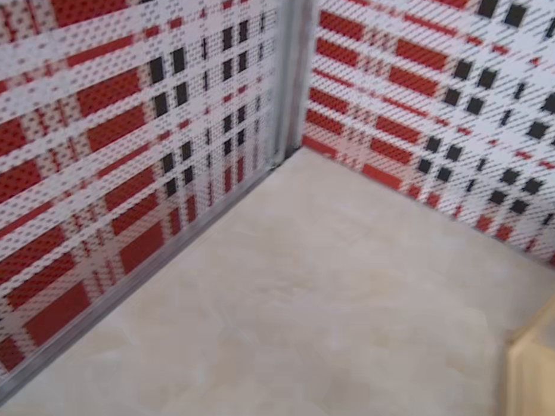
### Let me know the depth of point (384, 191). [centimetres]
Approx. 59.3 centimetres.

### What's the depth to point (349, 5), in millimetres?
Approx. 545 millimetres.

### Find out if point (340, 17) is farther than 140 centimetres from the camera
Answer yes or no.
No.

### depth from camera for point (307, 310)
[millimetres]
Approx. 426 millimetres.

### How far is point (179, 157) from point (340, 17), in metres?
Approx. 0.276 metres.

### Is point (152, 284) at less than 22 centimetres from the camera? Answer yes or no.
No.

